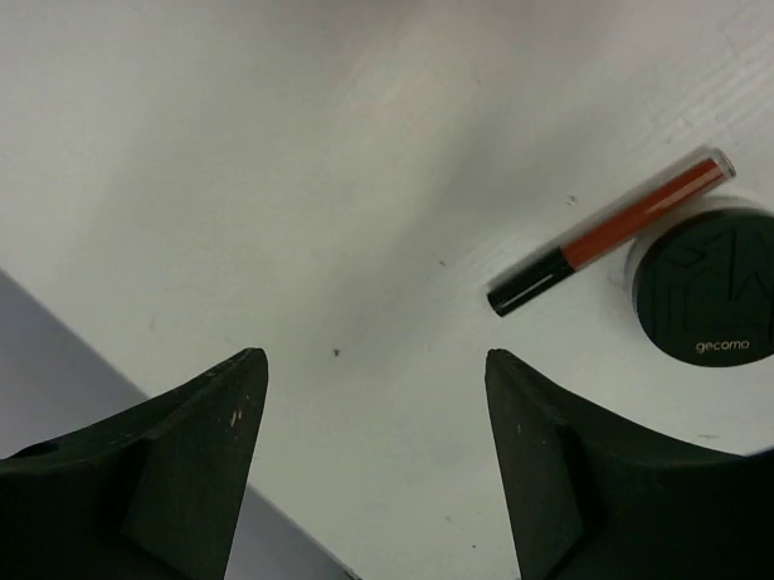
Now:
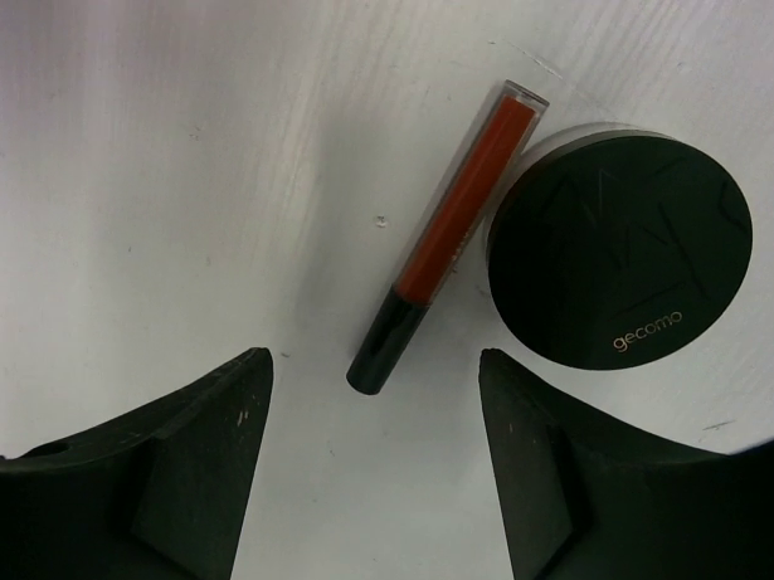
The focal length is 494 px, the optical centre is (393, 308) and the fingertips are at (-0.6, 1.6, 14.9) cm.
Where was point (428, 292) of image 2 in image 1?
[583, 263]
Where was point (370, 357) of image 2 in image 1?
[512, 289]
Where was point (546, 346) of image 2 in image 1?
[655, 331]
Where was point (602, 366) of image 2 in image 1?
[682, 358]
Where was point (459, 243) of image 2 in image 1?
[620, 240]
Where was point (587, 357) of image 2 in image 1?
[676, 348]
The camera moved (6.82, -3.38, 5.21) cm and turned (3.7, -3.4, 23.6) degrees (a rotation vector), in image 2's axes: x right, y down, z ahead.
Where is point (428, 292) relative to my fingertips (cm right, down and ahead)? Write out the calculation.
Match in image 1: (583, 263)
Lens distortion: small
Without the rotation = (583, 263) rotated by (-3.7, 3.4, -23.6) degrees = (587, 214)
Disparity in x = 587 - 428 = 159 px
Pixels from centre = 587 - 393 = 194 px
Depth = (focal length × move right - pixels from centre × move ahead) / disparity = (494 × 6.82 - 194 × 5.21) / 159 = (3369.08 - 1010.74) / 159 = 2358.34 / 159 = 14.8 cm
Right of the camera = (x - centre x) × depth / focal length = (428 - 393) × 14.8 / 494 = 1.0 cm
Down from the camera = (y - centre y) × depth / focal length = (292 - 308) × 14.8 / 494 = -0.5 cm
From the fingertips = (right, down, depth) - fingertips = (1.0, -0.5, 14.8) - (-0.6, 1.6, 14.9) = (1.6, -2.1, -0.1) cm
If I closed now, would that point be between the fingertips? no
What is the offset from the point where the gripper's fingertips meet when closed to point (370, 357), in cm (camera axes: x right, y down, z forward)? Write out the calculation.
Match in image 1: (512, 289)
Lens distortion: small
Without the rotation = (512, 289) rotated by (-3.7, 3.4, -23.6) degrees = (531, 267)
Disparity in x = 531 - 370 = 161 px
Pixels from centre = 531 - 393 = 138 px
Depth = (focal length × move right - pixels from centre × move ahead) / disparity = (494 × 6.82 - 138 × 5.21) / 161 = (3369.08 - 718.98) / 161 = 2650.1 / 161 = 16.5 cm
Right of the camera = (x - centre x) × depth / focal length = (370 - 393) × 16.5 / 494 = -0.8 cm
Down from the camera = (y - centre y) × depth / focal length = (357 - 308) × 16.5 / 494 = 1.6 cm
From the fingertips = (right, down, depth) - fingertips = (-0.8, 1.6, 16.5) - (-0.6, 1.6, 14.9) = (-0.2, 0.0, 1.6) cm
If I closed now, would that point be between the fingertips? maybe
